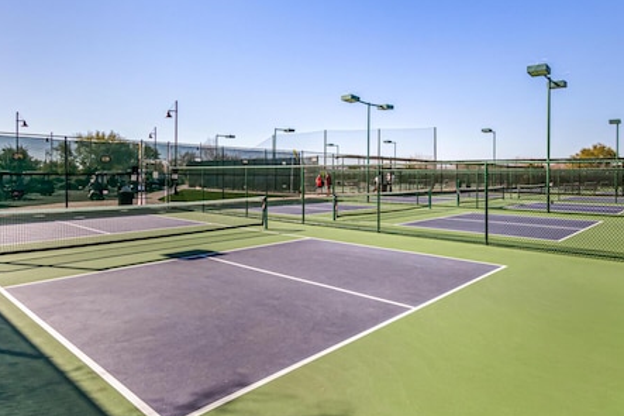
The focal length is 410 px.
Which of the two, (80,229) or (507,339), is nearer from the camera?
(507,339)

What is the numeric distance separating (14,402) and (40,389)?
0.76 ft

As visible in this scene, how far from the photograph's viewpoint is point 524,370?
4.36m

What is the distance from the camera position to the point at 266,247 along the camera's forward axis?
1138 cm

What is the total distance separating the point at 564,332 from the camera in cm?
539

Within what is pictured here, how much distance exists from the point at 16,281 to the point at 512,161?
37.6ft

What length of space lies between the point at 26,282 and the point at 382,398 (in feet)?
23.6

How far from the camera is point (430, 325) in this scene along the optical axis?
563 centimetres

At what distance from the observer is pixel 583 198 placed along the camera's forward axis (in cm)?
3196

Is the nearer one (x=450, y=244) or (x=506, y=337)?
(x=506, y=337)

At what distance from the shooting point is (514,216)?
19262 millimetres

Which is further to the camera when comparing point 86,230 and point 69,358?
point 86,230

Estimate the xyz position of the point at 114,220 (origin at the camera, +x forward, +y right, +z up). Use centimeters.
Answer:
(1783, -837, -46)

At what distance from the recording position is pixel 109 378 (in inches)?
167

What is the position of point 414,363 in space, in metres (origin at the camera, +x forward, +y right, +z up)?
(4.53, 1.11, -1.64)

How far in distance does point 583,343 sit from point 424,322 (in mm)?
1887

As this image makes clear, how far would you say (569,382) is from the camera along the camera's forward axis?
13.4 ft

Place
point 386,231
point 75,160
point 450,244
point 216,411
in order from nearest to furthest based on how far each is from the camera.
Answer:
point 216,411
point 450,244
point 386,231
point 75,160

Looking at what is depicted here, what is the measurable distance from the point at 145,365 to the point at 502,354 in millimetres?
3897

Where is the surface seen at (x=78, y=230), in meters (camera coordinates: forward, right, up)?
(14.98, -8.31, -0.73)

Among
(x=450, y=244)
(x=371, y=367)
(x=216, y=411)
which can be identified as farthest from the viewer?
(x=450, y=244)

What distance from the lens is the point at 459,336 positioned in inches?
207

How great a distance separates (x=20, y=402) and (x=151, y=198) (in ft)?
95.2
